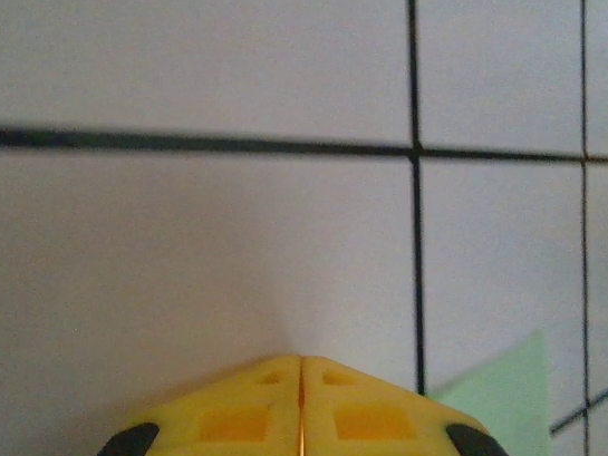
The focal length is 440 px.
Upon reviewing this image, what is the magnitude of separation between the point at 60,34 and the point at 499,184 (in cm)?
12.5

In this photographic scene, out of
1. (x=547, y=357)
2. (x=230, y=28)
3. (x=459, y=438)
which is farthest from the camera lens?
(x=547, y=357)

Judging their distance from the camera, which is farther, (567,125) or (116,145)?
(567,125)

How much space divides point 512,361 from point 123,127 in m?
0.139

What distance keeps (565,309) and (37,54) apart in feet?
0.600

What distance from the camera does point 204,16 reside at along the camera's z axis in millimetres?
81

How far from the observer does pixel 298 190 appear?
9.5 centimetres

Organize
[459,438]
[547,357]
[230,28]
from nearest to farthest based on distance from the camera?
[459,438] < [230,28] < [547,357]

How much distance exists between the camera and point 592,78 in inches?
6.98

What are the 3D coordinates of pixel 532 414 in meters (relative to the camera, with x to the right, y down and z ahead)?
(0.080, 0.065, 0.157)

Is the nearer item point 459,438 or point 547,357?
point 459,438

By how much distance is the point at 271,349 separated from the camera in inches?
3.65

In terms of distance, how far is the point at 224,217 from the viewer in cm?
8.5

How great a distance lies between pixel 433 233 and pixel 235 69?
0.069 m

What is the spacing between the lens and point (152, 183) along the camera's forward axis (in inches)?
3.04

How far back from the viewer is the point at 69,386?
0.231 feet

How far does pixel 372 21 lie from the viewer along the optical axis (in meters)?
0.106

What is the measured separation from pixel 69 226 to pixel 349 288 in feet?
0.202

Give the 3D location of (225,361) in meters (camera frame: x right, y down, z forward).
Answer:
(-0.015, 0.026, 0.087)

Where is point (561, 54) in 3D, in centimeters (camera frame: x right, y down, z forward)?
(9.5, -6.4, 16.2)

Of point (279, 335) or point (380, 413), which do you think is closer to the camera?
point (380, 413)

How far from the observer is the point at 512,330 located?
148mm

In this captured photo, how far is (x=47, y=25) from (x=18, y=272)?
1.52 inches
